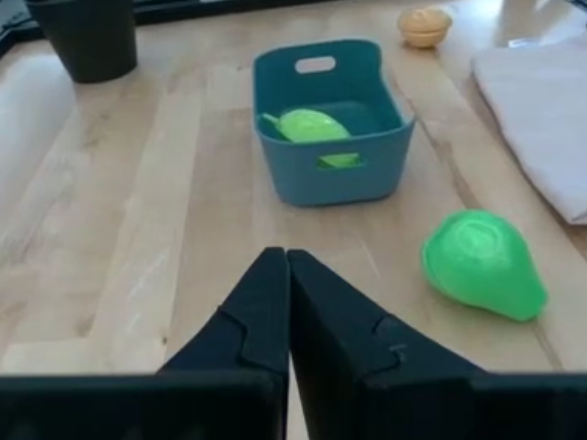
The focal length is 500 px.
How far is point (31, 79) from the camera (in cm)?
61.9
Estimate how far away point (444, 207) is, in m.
0.33
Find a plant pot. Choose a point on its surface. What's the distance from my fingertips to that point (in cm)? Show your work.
Where the fingertips would meet: pixel (291, 276), depth ≈ 11.0 cm
Plant pot: pixel (88, 20), depth ≈ 52.2 cm
Ahead = object depth − fingertip depth = 52.2 − 11.0 = 41.2 cm
Right of the fingertips ≈ -17.3 cm
Down from the fingertips ≈ -19.5 cm
Straight-line distance = √(ahead² + right² + down²) = √(41.2² + (-17.3)² + (-19.5)²) = 48.8 cm
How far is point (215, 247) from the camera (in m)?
0.33
